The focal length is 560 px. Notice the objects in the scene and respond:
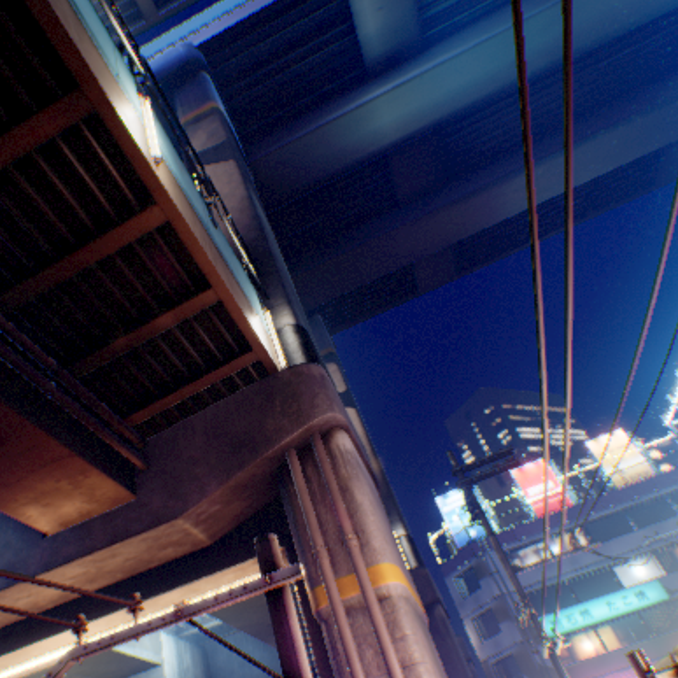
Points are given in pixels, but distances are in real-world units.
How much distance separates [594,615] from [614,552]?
4.36 metres

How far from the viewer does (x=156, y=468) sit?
10.5 meters

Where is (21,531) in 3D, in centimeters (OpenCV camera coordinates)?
(-653, 396, 1042)

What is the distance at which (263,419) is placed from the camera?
10.5 metres

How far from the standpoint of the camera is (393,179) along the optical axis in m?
28.8

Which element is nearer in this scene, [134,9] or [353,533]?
[353,533]

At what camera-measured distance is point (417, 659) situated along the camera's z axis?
796cm

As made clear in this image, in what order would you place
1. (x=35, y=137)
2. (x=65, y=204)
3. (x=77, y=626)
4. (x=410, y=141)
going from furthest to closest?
(x=410, y=141) > (x=65, y=204) > (x=35, y=137) > (x=77, y=626)

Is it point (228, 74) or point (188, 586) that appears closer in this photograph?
point (188, 586)

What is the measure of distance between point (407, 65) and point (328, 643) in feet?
75.7

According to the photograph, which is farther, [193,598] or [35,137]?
[193,598]

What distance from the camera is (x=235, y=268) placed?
1119 cm

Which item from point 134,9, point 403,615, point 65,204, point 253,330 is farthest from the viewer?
point 134,9

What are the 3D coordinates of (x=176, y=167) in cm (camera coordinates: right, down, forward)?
(-274, -279, 942)

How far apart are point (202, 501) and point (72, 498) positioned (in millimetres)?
2483

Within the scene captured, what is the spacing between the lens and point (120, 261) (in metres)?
8.63

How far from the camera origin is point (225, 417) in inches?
426

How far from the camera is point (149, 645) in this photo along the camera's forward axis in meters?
17.6

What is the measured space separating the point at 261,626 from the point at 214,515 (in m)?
9.77

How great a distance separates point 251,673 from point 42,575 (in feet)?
45.6

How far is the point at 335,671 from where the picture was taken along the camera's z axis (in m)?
8.13

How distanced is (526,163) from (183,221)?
19.9ft

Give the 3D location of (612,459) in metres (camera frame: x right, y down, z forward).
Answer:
(19.64, 9.12, 43.07)
